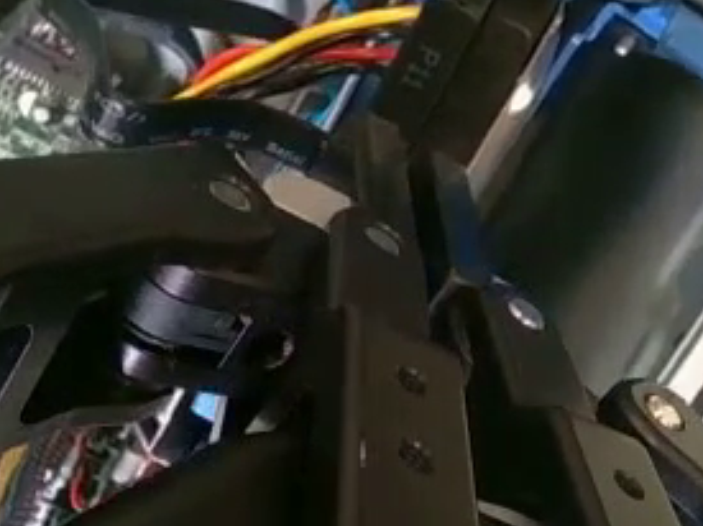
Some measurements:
I want to know how far the spot at pixel [458, 70] is from the camera. In mm, please. About 161 mm from the camera.
How much more distant than the spot at pixel [425, 509] is the spot at pixel [106, 1]? In mm, please. About 206 mm.
Guess how far the spot at pixel [223, 210] is from the lens. In mm, please. I'd say 107 mm.
From the camera, how far is the spot at pixel [630, 177]? In mm, please. Somewhere near 245 mm.
how far away is the spot at pixel [256, 476] from the camera in this shot
In mm, please. 84 mm or so.
Estimate how far the spot at pixel [369, 60] lies from the spot at pixel [630, 177] in the physical scene. In mm, please. Roughly 107 mm.
